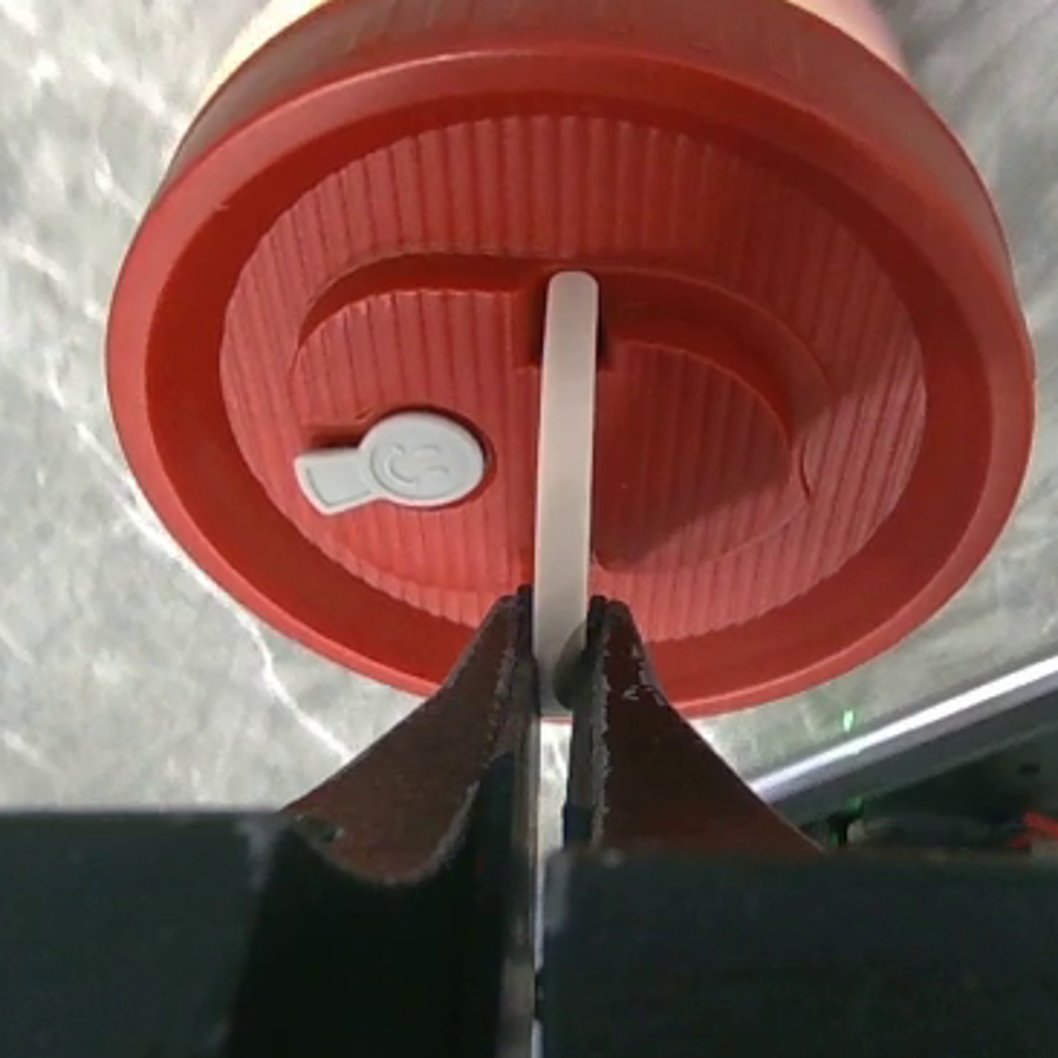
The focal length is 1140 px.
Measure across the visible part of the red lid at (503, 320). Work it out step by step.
Real span ~ 10.1 cm
Edge pixels: (116, 289), (1029, 364)
Span in pixels = sqrt((1029 - 116)**2 + (364 - 289)**2) = 916 px
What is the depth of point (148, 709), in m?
0.329
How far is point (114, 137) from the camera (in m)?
0.202
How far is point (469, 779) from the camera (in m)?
0.086
